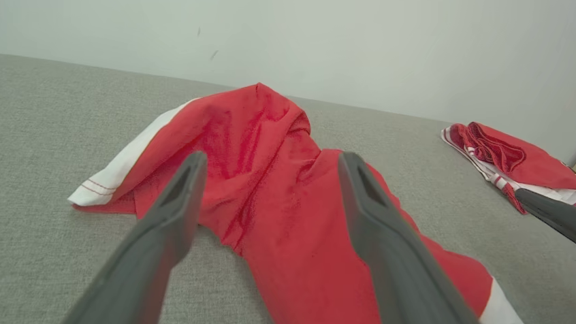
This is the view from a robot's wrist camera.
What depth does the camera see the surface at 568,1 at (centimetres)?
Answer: about 73 centimetres
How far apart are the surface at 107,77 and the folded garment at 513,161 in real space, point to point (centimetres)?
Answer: about 54 centimetres
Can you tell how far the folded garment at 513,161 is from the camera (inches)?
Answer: about 18 inches
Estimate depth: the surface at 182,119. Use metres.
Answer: about 0.22 metres
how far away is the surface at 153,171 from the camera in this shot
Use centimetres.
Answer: about 23 centimetres
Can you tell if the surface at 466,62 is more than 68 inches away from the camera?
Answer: no
